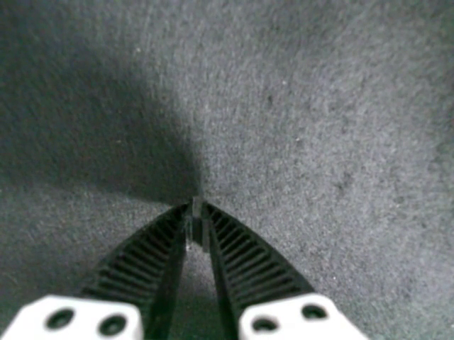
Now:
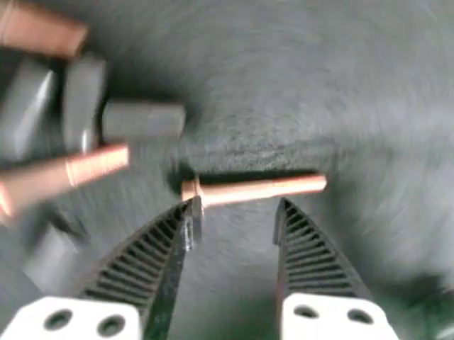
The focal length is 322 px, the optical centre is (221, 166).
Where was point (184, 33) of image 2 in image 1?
out of view
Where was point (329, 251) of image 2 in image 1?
on the gripper
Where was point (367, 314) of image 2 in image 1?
on the gripper
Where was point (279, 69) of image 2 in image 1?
out of view
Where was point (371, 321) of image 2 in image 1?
on the gripper
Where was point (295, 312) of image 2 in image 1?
on the gripper
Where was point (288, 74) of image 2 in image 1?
out of view
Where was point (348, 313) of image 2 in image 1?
on the gripper
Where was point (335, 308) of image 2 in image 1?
on the gripper
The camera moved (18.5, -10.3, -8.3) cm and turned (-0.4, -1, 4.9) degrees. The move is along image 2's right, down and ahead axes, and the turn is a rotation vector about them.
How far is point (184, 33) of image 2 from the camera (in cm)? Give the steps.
Match in image 1: out of view, so can't triangulate
Estimated depth ≈ 13.6 cm
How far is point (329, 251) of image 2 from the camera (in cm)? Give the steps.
Match in image 1: it moves with the camera, so can't triangulate
Estimated depth ≈ 9.8 cm
